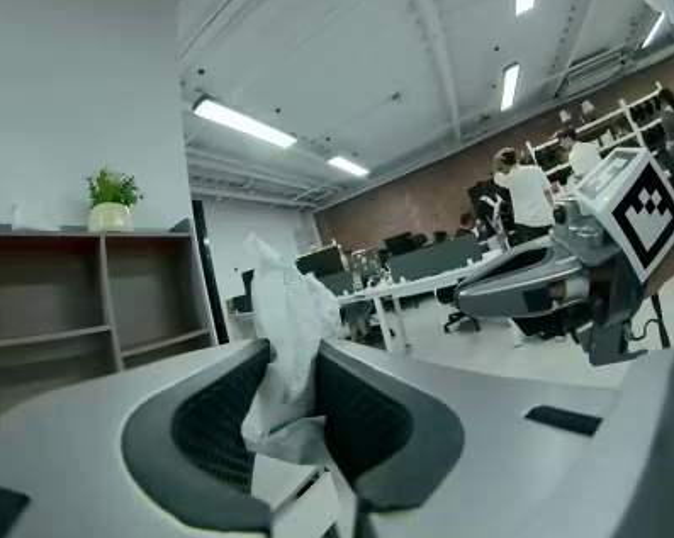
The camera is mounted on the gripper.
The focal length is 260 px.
Q: How far from the point at (503, 65) is the point at (247, 104)?
Options: 11.2 feet | 6.6 feet | 19.2 feet | 3.8 feet
A: 11.2 feet
Q: For this image, determine the depth of the point at (503, 65).
Options: 4.2 feet | 8.4 feet
A: 8.4 feet
Q: Who is nearer to the camera, the point at (99, 75) or the point at (399, 321)?
Options: the point at (399, 321) | the point at (99, 75)
A: the point at (99, 75)
Q: Checking: how far is the point at (377, 53) from my camera right now?
Options: 12.4 feet | 6.5 feet | 3.4 feet
A: 6.5 feet
Q: What's the z-distance of the point at (68, 107) from the camera?
Options: 0.9 feet | 1.4 feet
A: 1.4 feet
Q: Depth estimate for the point at (282, 77), please.
Options: 3.8 feet | 6.5 feet | 2.2 feet
A: 6.5 feet
Q: How far does the camera sit from the point at (247, 104)?
Options: 11.2 feet | 4.6 feet | 7.2 feet
A: 7.2 feet
